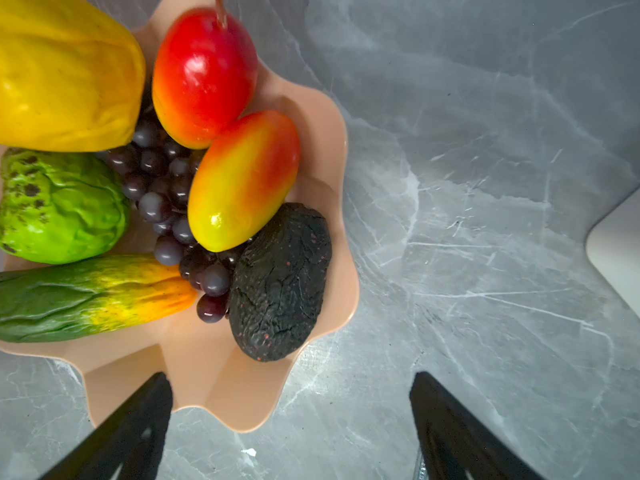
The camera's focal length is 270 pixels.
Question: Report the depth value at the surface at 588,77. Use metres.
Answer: ~0.211 m

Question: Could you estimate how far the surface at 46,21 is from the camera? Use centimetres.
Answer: ~10.3 cm

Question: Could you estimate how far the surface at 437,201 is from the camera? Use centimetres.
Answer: ~22.0 cm

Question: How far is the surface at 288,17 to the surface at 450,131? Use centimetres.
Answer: ~14.7 cm

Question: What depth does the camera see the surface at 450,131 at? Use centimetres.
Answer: ~21.3 cm

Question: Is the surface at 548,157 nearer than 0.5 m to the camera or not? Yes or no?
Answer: yes

